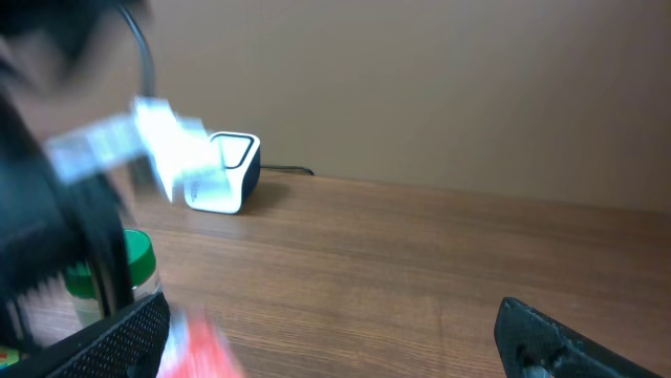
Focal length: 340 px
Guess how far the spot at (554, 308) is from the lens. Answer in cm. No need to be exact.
36 cm
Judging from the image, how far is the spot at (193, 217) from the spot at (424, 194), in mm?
379 mm
